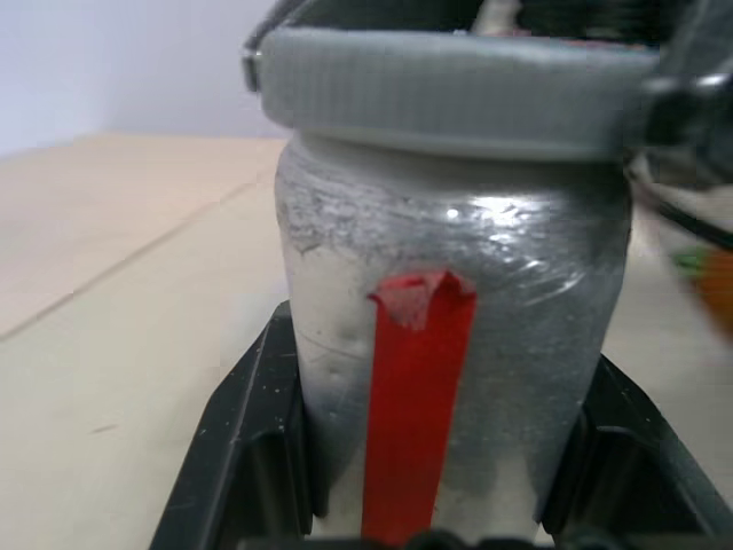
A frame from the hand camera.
Work out how far point 304,383 is from the camera's viewpoint.
A) 63 mm B) 133 mm
A
Point 304,383 to point 637,387, how far?
A) 49 mm B) 27 mm C) 89 mm
A
What's the distance to point 305,408 from the camera position?
A) 64 mm B) 130 mm C) 32 mm D) 16 mm
A
the depth at point 542,456?
A) 60 mm B) 13 mm C) 28 mm D) 129 mm
A
distance camera point 609,411
A) 184 mm B) 106 mm C) 35 mm D) 61 mm
D
Find the real distance, not the image one, between point 548,531 and point 362,413.
A) 122 mm B) 67 mm C) 37 mm D) 21 mm
C
From where this photo was taken, how far away is point 548,531?
A) 37 mm B) 68 mm
B
Has point 637,387 got more than 33 mm of space between it and the camera?
A) Yes B) No
A
